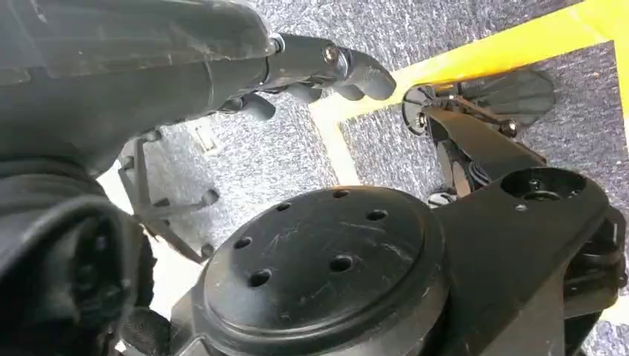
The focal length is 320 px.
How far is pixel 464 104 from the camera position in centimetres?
40.6

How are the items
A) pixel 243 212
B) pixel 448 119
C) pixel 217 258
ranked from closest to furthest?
pixel 217 258, pixel 448 119, pixel 243 212

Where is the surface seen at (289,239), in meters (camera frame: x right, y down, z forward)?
(-0.013, 0.026, 0.135)

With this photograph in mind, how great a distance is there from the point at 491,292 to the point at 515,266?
0.069 feet

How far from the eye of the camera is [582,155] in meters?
0.450

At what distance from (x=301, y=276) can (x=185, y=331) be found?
50mm

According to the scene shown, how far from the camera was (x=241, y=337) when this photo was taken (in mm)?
106

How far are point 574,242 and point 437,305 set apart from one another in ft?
0.313

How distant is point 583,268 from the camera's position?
0.562 ft

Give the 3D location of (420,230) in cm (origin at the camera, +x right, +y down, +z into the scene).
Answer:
(3.9, 2.0, 12.6)

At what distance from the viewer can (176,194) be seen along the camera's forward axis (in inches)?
32.20

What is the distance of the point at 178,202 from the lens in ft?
2.716

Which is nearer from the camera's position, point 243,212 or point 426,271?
point 426,271

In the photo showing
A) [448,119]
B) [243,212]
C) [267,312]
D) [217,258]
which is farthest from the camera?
[243,212]

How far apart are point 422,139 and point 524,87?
6.26 inches

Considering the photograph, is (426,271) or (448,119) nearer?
(426,271)

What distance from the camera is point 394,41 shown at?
19.14 inches

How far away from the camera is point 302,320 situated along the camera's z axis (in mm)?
102

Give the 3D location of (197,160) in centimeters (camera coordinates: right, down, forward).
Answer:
(-29.1, -4.6, 75.0)

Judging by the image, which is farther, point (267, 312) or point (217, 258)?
point (217, 258)

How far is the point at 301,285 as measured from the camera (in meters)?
0.111

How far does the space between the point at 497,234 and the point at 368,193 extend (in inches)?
3.05
